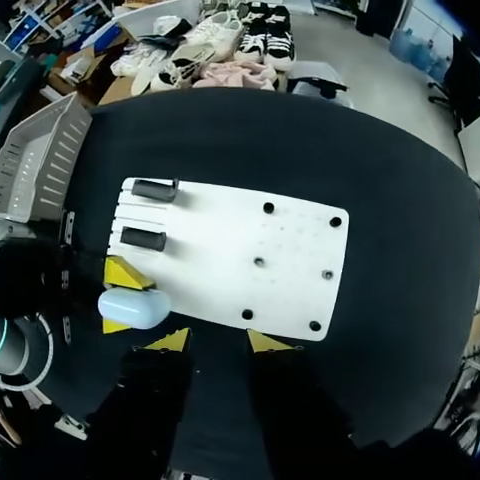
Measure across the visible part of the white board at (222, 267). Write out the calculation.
Actual size ~ 15.7 cm
Edge pixels: (212, 321), (239, 189)
Size in the image = sqrt((239 - 212)**2 + (321 - 189)**2) = 135 px
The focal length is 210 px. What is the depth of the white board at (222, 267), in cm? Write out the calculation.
Distance from the camera = focal length * actual size / size in the image = 210 * 15.7 / 135 = 24.4 cm
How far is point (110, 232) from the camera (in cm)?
27.5
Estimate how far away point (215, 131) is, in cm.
25.6
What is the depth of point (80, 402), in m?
0.28
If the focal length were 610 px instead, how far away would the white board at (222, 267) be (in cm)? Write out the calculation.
Distance from the camera = focal length * actual size / size in the image = 610 * 15.7 / 135 = 70.9 cm
